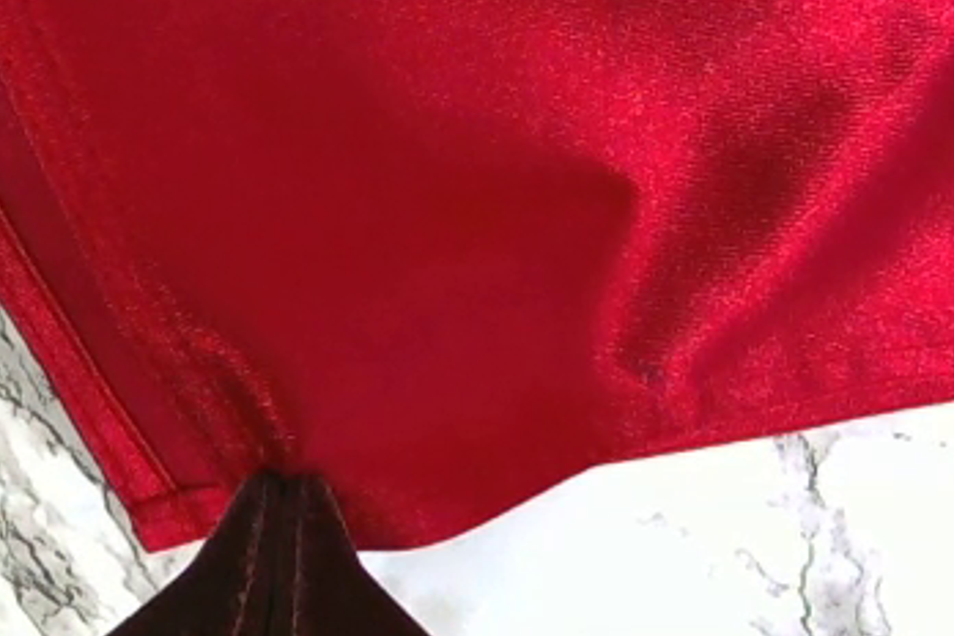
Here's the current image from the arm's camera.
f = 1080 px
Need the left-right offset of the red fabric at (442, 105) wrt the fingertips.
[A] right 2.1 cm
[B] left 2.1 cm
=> A
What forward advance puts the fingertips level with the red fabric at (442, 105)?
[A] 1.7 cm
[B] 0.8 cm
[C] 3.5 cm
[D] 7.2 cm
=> C
